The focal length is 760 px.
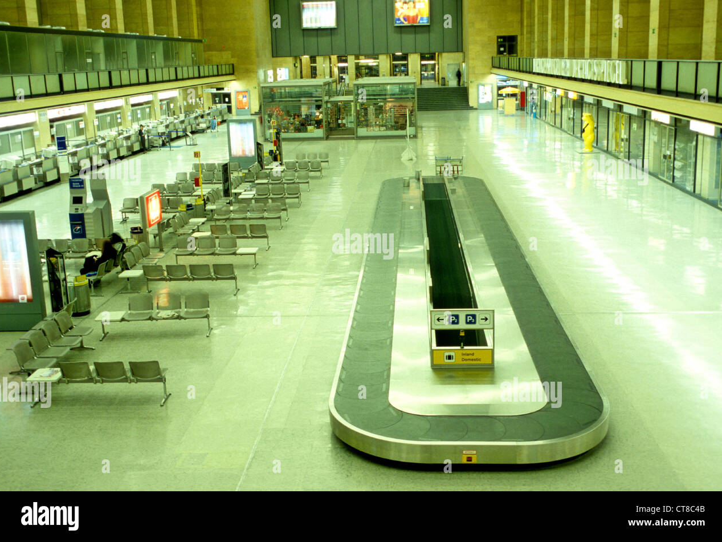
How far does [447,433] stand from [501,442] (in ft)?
1.98

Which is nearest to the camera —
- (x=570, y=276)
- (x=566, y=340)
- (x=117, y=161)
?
(x=566, y=340)

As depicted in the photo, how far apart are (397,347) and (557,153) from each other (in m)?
23.3

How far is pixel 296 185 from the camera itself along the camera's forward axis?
75.0ft

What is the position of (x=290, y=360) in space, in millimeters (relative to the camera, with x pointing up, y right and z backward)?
(-1298, -1020, -11081)

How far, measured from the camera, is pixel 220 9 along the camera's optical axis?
192 feet

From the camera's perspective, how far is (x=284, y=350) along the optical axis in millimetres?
11456

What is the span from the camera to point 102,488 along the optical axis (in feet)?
25.3

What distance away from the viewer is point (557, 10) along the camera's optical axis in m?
43.4

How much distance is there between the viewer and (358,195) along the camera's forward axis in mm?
23516

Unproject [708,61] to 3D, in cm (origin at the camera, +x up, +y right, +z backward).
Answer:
(429, 712, -1558)

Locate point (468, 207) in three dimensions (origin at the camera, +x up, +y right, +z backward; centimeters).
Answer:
(171, 290, -2051)

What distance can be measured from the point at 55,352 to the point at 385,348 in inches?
185

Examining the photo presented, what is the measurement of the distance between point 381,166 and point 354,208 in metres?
8.42

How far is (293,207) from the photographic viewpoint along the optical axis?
22380mm

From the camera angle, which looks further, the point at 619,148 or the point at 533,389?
the point at 619,148

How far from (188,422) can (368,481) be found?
2.59 m

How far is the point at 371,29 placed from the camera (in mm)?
62248

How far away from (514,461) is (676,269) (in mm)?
8297

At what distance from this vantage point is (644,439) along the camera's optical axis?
8.42 metres
